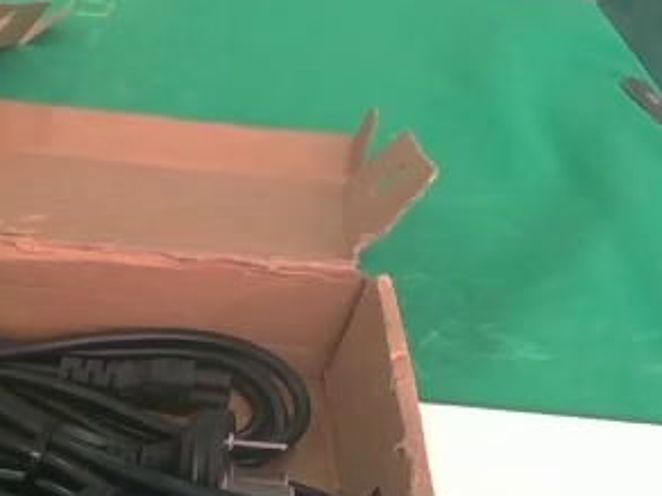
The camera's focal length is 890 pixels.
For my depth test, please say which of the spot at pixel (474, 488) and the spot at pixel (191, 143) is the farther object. spot at pixel (191, 143)
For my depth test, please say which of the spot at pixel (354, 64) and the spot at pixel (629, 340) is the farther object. spot at pixel (354, 64)
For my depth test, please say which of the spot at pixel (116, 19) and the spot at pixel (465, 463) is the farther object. spot at pixel (116, 19)
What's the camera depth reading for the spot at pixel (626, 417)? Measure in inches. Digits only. 14.1
